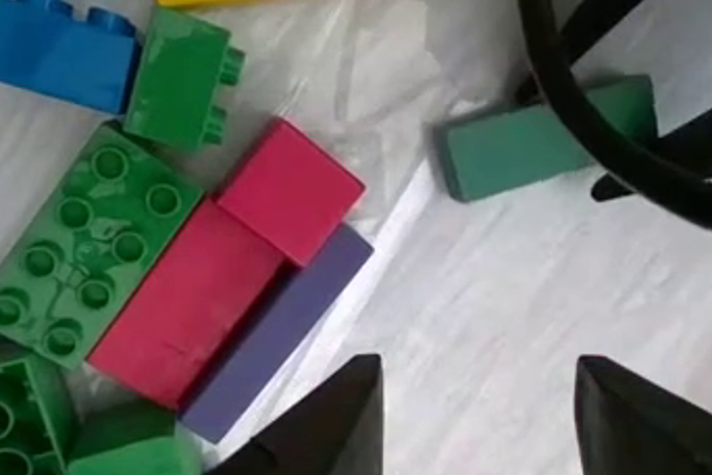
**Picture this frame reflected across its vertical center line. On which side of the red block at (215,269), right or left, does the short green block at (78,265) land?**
right

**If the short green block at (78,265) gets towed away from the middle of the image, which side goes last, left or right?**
right

